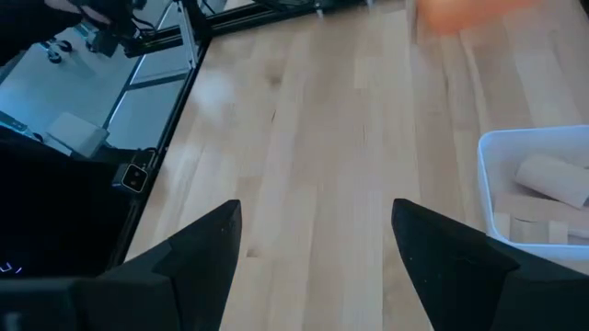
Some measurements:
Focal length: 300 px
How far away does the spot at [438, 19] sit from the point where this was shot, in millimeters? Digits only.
489
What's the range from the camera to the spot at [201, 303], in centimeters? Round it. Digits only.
7
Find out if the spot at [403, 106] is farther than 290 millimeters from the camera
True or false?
true
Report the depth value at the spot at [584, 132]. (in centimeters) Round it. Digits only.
31
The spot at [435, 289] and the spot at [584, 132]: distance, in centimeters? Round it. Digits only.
35
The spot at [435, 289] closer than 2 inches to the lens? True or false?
false
